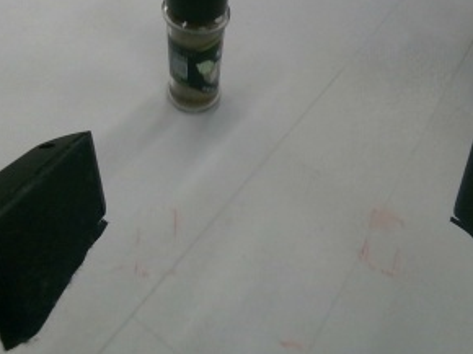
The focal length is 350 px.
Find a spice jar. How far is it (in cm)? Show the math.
Position in the image: (193, 7)
Edges: (168, 47), (221, 47)
Size in pixels = 221 − 168 = 53 px
Physical size ≈ 3.4 cm
Distance from the camera = focal length × physical size / size in pixels = 350 × 3.4 / 53 = 22.5 cm
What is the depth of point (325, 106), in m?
0.302
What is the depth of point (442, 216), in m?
0.263
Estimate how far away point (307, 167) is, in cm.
26.6
